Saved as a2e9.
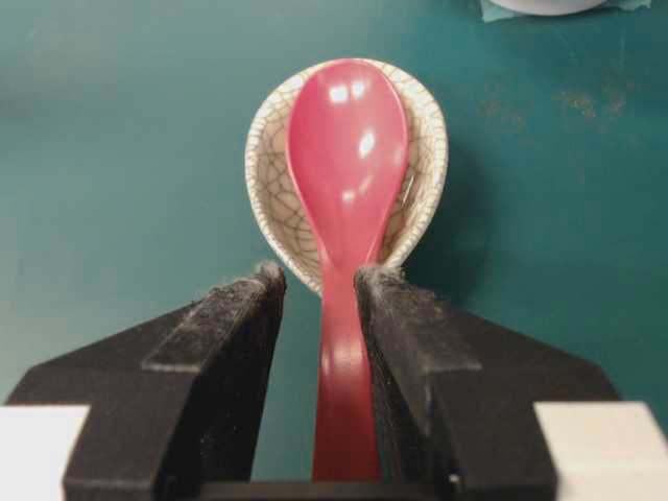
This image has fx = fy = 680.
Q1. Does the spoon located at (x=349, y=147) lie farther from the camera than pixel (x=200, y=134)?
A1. nope

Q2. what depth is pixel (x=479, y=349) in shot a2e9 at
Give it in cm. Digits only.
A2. 9

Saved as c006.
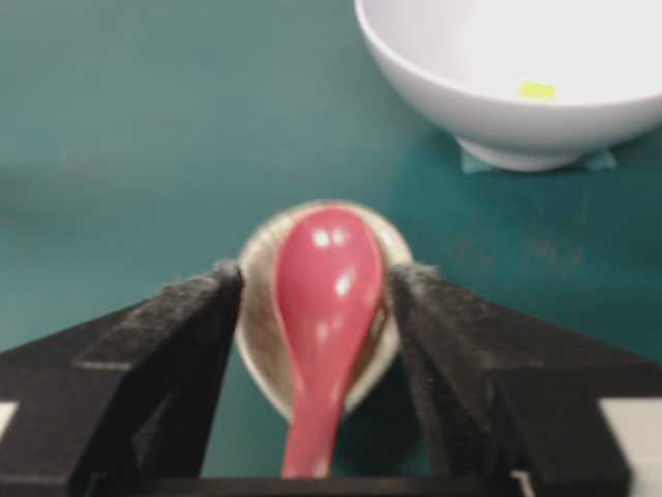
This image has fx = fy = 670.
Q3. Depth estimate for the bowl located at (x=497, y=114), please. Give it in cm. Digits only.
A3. 24

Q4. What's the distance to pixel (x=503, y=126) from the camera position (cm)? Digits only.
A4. 25

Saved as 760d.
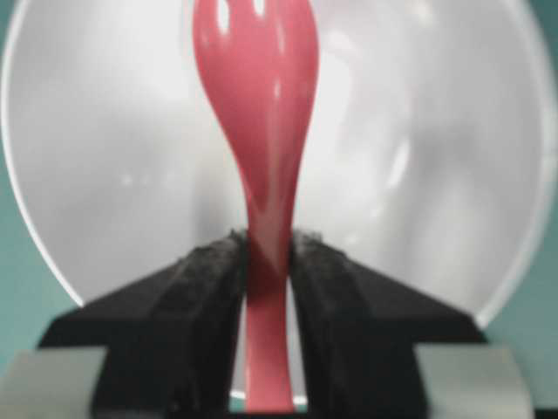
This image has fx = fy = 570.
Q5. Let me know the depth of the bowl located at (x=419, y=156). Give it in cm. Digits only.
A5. 19

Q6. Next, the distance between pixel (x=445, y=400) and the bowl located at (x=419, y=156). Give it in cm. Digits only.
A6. 13

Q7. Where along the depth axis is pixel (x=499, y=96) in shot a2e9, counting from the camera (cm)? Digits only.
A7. 26

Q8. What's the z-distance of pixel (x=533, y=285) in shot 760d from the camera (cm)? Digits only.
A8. 23

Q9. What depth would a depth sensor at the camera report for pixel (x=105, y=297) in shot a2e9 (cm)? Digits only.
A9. 23

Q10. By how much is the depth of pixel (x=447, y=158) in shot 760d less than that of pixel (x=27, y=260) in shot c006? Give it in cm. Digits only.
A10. 12

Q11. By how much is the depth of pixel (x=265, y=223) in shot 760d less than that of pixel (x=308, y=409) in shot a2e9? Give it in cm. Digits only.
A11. 4

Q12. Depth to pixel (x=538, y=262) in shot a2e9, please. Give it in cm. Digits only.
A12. 22

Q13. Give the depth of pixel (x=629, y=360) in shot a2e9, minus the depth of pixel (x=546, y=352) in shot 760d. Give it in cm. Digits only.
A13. -4

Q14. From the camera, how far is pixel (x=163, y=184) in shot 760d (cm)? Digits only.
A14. 22

